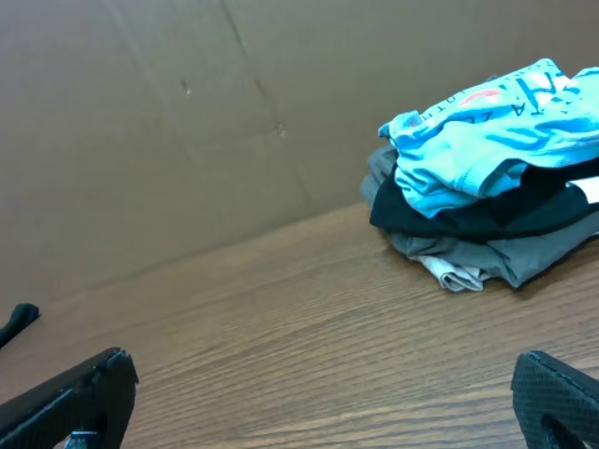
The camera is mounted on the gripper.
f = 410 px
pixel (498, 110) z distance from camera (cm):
36
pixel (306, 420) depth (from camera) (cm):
32
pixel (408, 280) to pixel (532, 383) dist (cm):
34
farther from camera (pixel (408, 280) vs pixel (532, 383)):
pixel (408, 280)
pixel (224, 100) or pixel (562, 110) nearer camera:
pixel (562, 110)
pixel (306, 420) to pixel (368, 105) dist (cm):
44
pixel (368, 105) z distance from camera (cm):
59
